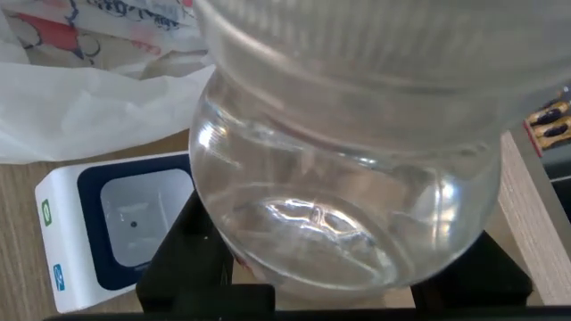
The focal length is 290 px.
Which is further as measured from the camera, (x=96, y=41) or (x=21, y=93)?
(x=96, y=41)

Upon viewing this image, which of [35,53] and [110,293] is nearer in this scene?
[110,293]

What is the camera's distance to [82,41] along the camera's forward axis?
0.28m

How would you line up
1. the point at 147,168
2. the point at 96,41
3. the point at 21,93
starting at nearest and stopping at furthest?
the point at 21,93 < the point at 147,168 < the point at 96,41

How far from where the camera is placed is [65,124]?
187 mm

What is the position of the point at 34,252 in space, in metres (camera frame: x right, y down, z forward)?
(-0.188, 0.070, 0.214)

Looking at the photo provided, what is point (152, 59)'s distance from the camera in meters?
0.33

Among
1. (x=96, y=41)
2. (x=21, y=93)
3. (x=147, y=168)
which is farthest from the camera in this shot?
(x=96, y=41)

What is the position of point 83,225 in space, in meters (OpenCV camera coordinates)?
(-0.137, 0.045, 0.194)

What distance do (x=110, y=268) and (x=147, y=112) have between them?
0.12 metres

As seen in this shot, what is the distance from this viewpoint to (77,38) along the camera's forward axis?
28.1cm

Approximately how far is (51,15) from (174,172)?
0.19 metres

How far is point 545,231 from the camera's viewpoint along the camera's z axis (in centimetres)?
20.7

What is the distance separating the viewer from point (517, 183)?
0.21 m

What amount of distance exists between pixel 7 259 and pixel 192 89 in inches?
7.37

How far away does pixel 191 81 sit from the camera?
0.28 meters

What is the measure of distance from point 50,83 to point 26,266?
136mm

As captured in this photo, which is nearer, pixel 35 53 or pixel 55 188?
pixel 55 188

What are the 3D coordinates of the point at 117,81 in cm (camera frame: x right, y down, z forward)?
(-13.0, -6.0, 22.1)

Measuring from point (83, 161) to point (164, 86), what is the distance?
3.59 inches

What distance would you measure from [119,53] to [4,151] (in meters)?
0.17

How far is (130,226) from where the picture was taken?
21.1 cm

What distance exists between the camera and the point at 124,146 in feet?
0.72
